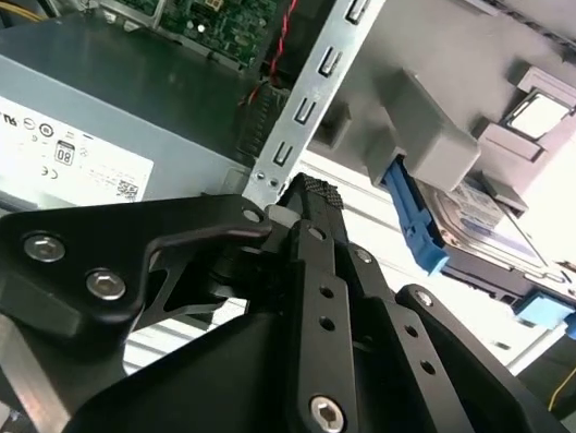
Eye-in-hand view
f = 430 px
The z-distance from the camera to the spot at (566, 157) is 374 mm.
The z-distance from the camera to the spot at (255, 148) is 230 mm.
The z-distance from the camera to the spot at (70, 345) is 67 mm.
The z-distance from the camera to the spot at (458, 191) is 323 mm.
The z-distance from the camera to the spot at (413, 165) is 227 mm.
